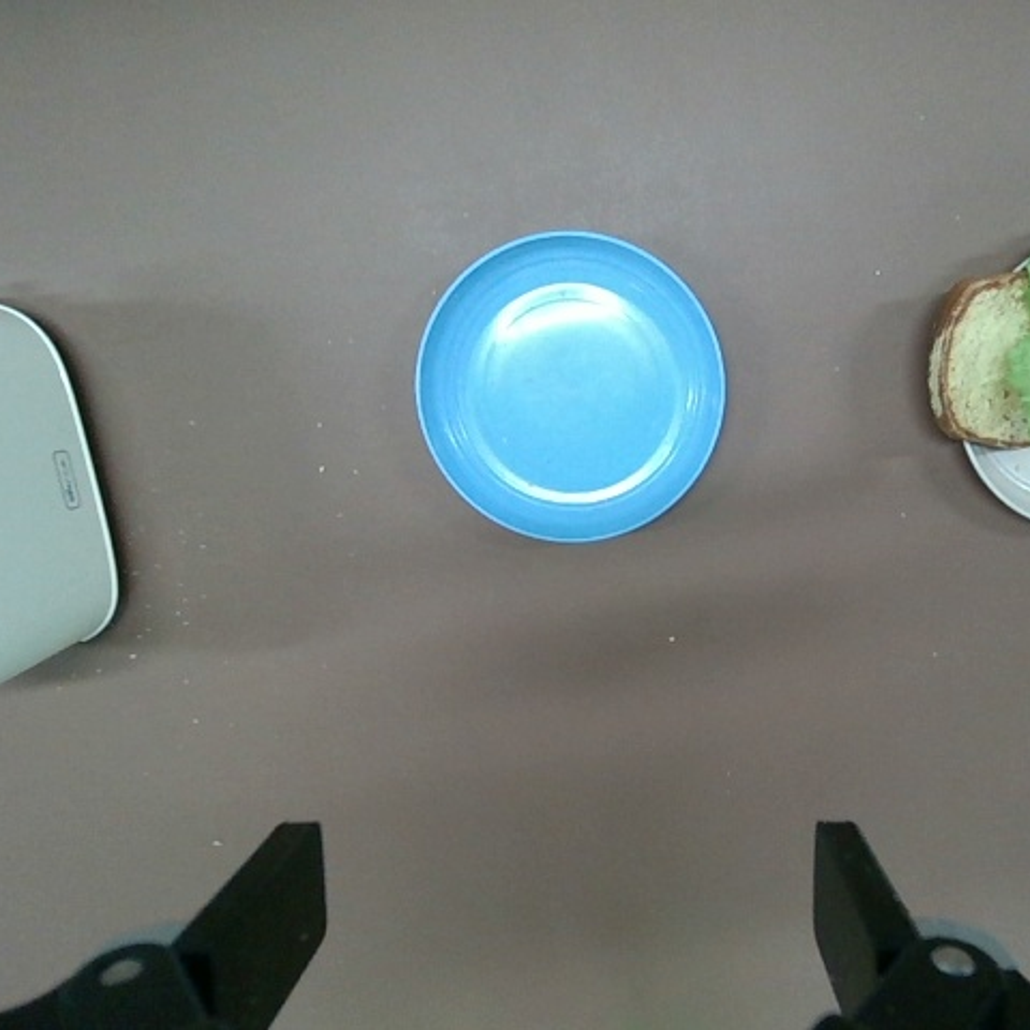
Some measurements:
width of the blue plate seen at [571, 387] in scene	19.9 centimeters
